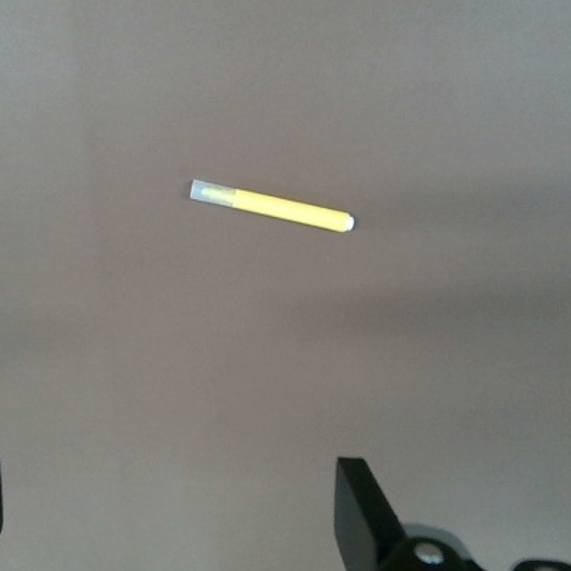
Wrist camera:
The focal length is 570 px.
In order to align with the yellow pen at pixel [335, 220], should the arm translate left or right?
right
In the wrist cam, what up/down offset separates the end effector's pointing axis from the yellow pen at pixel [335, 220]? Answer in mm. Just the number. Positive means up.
59
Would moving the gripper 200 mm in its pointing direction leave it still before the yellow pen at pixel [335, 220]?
yes
